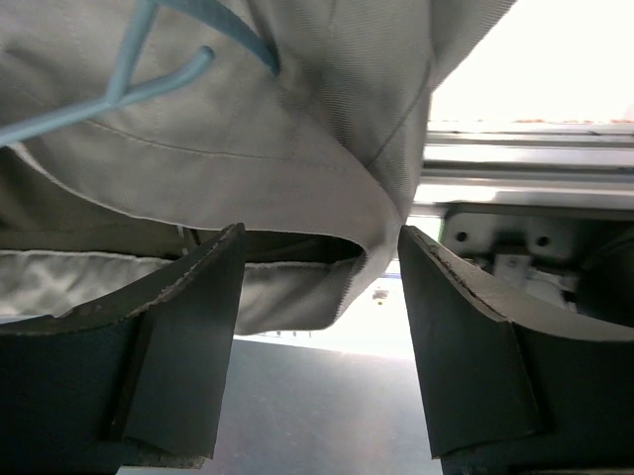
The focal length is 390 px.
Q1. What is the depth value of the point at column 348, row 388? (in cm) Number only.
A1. 28.5

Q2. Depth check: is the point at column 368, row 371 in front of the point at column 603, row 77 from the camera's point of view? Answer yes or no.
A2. No

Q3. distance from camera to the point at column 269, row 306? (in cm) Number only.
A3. 19.1

